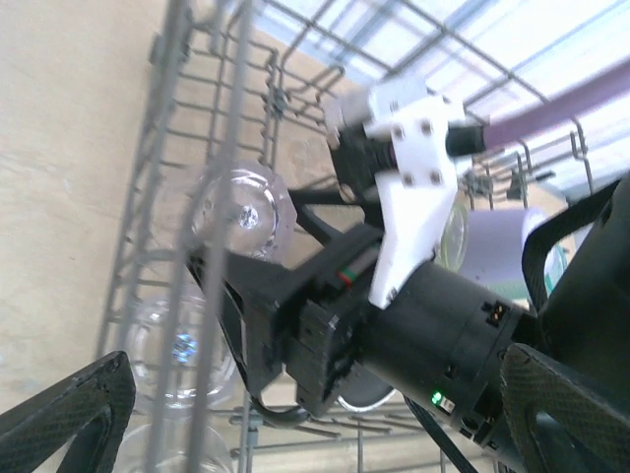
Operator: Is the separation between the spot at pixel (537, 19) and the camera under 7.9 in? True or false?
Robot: False.
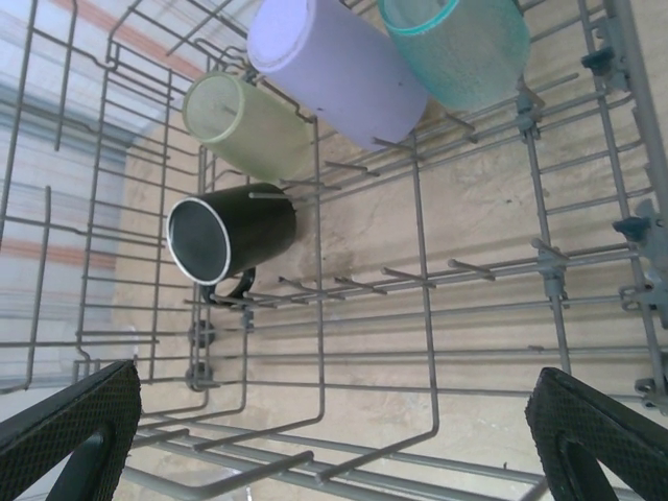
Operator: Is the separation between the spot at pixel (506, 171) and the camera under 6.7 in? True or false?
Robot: False.
